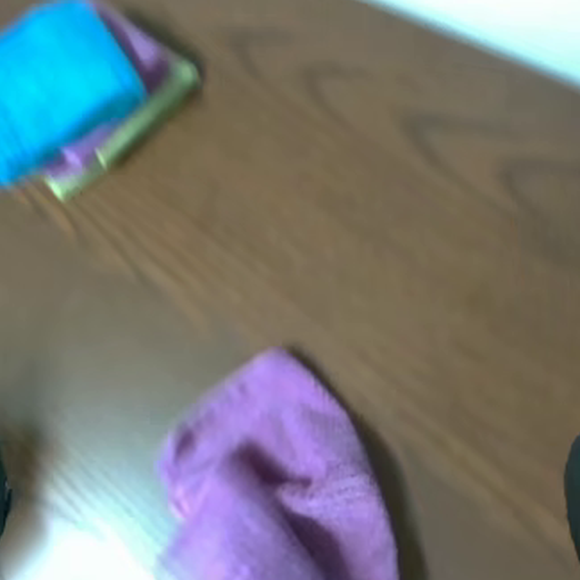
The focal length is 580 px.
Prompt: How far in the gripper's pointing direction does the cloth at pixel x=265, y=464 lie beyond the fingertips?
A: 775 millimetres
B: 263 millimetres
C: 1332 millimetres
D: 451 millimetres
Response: B

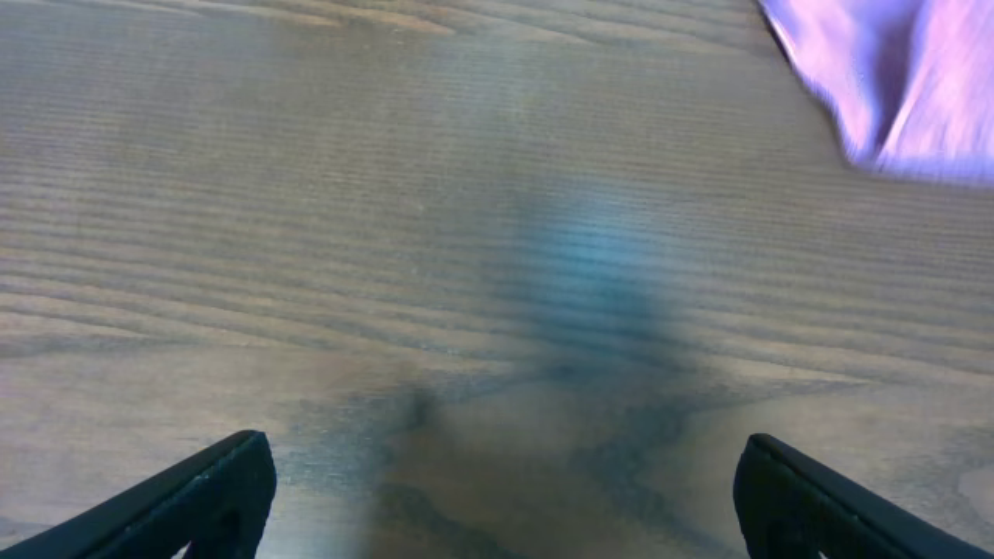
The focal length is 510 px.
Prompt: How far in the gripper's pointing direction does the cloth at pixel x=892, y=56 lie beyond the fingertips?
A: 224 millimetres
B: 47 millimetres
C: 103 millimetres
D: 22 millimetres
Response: A

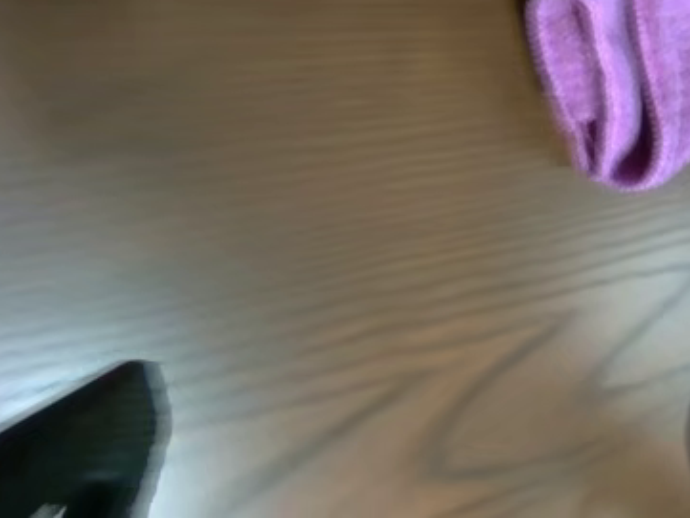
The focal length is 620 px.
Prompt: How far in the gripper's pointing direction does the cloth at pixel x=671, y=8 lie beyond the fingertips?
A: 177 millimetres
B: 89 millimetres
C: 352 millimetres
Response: A

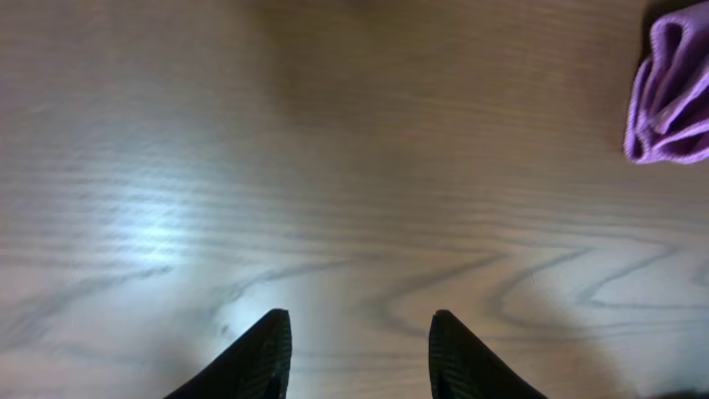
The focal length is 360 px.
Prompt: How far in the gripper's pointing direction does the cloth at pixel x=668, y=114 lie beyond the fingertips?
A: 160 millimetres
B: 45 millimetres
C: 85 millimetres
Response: A

